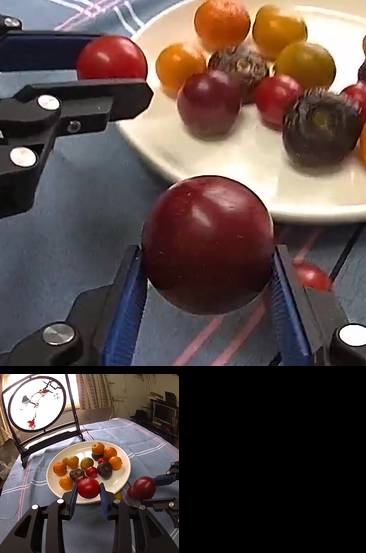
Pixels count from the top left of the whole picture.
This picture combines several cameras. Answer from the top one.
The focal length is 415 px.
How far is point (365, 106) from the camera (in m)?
0.228
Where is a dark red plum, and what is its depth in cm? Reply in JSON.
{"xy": [207, 243], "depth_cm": 10.4}
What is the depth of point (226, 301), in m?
0.109
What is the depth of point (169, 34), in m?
0.320
